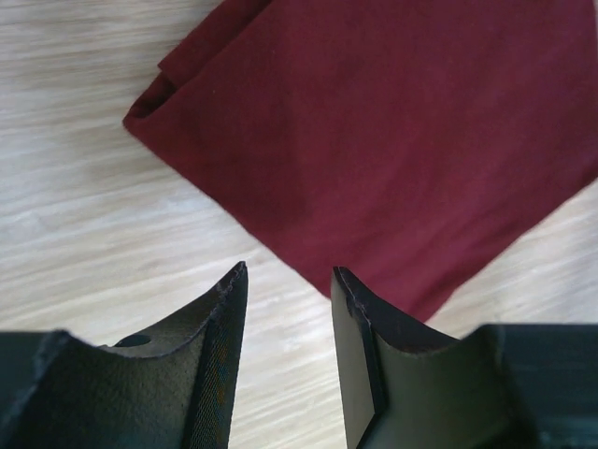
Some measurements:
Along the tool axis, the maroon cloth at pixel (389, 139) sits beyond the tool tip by 7.1cm.
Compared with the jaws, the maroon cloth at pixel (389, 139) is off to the right.
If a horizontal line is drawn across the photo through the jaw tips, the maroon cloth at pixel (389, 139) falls above it.
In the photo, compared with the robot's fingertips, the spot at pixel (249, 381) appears lower.
